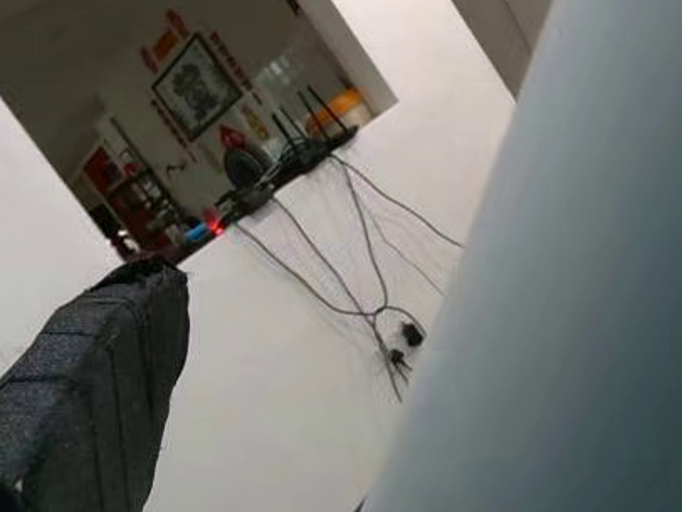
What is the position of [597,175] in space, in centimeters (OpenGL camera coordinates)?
(3.3, 1.1, -8.7)

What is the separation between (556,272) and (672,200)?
0.063ft

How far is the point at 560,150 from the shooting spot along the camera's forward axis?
91mm

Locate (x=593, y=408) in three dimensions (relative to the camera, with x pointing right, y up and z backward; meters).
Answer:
(0.035, -0.021, -0.094)

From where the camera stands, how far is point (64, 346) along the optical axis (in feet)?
0.27

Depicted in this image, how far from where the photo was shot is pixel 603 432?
93 mm

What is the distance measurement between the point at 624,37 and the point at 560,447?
2.18 inches

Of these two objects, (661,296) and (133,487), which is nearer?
(133,487)

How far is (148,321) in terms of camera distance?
3.66 inches

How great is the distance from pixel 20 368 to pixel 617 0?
0.291 ft

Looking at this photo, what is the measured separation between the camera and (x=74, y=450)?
2.90 inches

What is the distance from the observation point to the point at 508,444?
9.5 cm

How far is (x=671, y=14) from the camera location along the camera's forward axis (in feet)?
0.28

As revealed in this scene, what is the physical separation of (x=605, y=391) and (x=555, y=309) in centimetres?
1.8

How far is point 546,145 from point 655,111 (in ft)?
0.05

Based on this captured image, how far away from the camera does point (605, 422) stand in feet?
0.31

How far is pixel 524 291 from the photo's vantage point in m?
0.09

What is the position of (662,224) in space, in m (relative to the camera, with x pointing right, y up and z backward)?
(0.055, 0.005, -0.115)
